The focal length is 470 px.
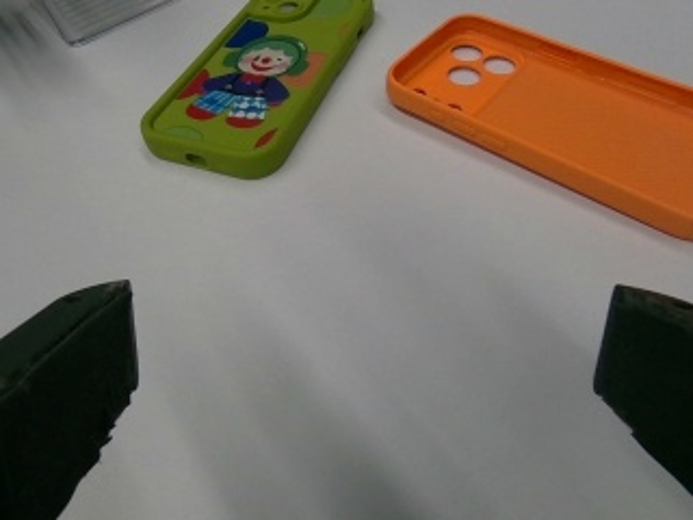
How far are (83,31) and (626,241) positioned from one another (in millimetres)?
338

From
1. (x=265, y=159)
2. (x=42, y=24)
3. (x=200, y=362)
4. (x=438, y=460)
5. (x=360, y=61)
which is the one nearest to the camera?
(x=438, y=460)

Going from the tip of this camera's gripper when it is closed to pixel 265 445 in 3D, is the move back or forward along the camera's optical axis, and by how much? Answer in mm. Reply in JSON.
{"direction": "forward", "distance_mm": 33}

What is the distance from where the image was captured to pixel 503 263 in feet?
0.584

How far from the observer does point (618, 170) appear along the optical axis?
0.199m

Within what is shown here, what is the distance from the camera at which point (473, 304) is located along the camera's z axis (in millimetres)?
169

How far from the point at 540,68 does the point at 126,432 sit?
0.802 ft

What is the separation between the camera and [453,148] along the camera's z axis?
0.703 feet

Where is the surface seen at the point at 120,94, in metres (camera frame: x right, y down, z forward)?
(-0.129, -0.094, 0.259)

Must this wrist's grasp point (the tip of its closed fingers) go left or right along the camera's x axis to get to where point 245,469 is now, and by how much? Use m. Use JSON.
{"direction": "left", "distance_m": 0.033}

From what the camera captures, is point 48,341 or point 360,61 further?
point 360,61

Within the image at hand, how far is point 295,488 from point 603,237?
14.2 cm

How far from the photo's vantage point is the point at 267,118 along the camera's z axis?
219 mm

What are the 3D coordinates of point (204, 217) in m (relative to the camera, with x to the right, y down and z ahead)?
(-0.062, -0.018, 0.201)

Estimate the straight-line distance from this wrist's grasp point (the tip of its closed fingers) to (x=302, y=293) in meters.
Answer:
0.067

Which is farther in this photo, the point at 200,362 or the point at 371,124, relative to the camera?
the point at 371,124

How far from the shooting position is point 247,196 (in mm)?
207

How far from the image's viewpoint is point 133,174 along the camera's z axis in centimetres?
22.0

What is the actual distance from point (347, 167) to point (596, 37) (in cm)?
15.7

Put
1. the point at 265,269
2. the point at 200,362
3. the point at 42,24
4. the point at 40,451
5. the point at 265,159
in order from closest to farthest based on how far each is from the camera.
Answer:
the point at 40,451 < the point at 200,362 < the point at 265,269 < the point at 265,159 < the point at 42,24

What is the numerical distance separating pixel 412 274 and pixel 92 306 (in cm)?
12.4

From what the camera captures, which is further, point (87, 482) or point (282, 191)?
point (282, 191)

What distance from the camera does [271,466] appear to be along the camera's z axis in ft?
0.466

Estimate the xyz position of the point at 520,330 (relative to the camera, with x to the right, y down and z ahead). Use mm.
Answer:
(59, 24, 163)

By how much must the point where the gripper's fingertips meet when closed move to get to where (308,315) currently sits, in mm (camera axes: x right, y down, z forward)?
(-16, 14, 58)

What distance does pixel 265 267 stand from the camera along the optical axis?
0.184m
